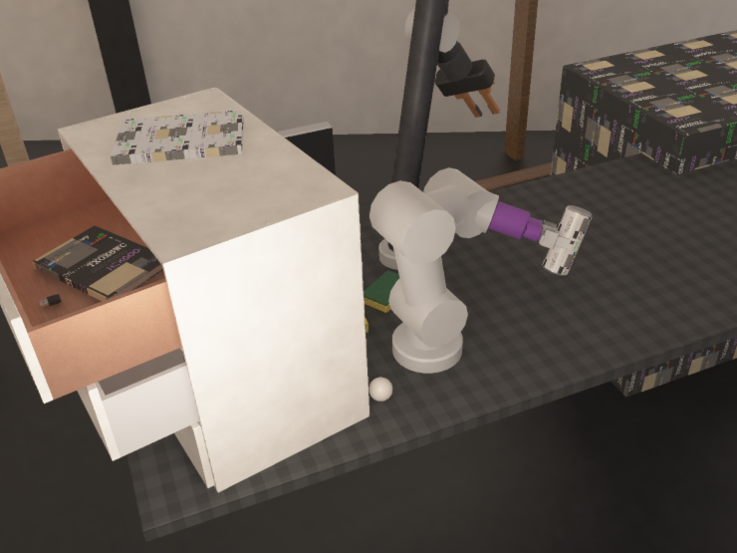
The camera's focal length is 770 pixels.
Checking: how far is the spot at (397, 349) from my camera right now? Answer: Around 1.46 meters.
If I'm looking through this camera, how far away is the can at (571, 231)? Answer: Around 1.51 meters.
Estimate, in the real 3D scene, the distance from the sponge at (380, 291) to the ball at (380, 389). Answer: Around 0.30 meters.
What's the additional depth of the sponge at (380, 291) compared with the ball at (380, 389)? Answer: Around 0.25 meters.
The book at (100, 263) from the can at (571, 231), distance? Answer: Around 0.87 meters.
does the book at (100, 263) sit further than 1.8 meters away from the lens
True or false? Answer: False.
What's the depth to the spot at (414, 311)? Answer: Around 1.39 meters.
